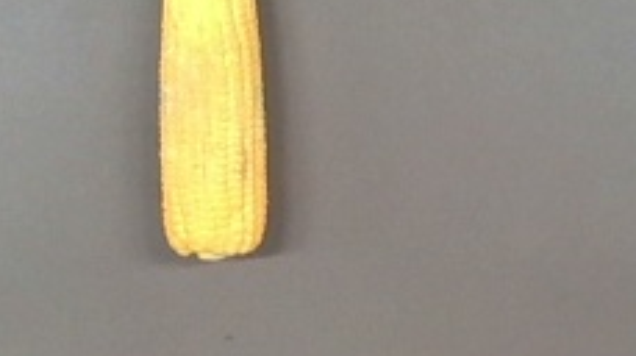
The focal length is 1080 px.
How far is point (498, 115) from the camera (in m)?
0.553
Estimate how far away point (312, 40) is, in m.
0.544
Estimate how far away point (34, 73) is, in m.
0.547
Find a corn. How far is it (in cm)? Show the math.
Position in the image: (212, 87)
Edges: (159, 95), (262, 95)
Size in the image = 262 - 159 = 103 px
Physical size ≈ 4.9 cm
Distance from the camera = focal length * physical size / size in the image = 1080 * 4.9 / 103 = 51.4 cm
